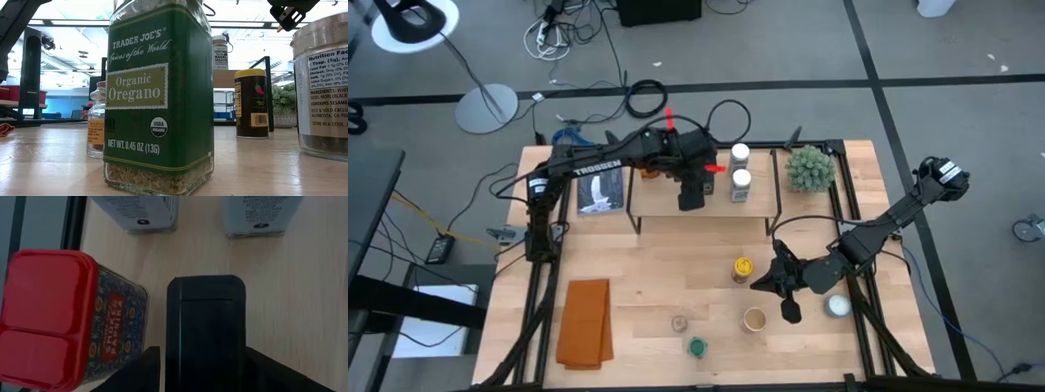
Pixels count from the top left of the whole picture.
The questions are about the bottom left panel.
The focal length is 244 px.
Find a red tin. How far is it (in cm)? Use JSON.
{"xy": [60, 320], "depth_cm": 10.8}
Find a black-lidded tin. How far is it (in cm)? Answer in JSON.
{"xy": [205, 350], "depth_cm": 8.9}
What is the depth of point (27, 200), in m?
1.407
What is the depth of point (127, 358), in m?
0.157
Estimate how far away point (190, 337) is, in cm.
9.1
